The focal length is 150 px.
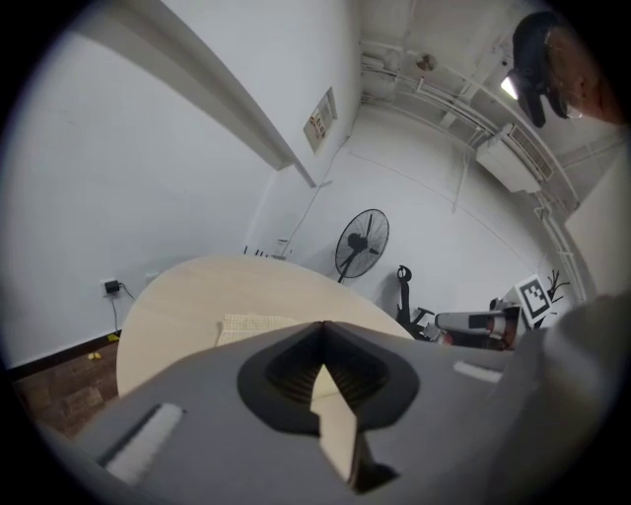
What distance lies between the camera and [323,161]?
5.186 ft

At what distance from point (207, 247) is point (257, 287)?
71.9cm

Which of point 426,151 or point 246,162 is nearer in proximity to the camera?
point 246,162

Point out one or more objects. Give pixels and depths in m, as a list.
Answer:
- standing fan (362, 243): 1.474 m
- pants (250, 326): 0.287 m

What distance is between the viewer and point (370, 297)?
180.7 centimetres

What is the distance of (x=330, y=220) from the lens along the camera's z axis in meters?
1.862

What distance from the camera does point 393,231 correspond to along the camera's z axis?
66.99 inches

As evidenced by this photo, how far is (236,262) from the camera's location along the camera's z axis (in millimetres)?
563

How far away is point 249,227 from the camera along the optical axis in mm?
1242

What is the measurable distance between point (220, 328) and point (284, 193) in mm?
1319

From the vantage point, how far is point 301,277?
74.7cm

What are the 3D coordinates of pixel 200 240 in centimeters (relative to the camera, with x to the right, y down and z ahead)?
(-76.8, -6.7, 80.8)

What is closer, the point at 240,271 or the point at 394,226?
the point at 240,271

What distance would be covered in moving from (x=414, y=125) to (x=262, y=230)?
2.464 meters

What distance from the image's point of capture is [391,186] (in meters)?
1.674

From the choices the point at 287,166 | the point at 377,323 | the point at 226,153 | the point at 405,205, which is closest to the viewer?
the point at 377,323

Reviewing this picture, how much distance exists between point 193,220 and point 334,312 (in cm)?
90.8

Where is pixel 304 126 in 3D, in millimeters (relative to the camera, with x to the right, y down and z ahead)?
(-120, -996, 981)
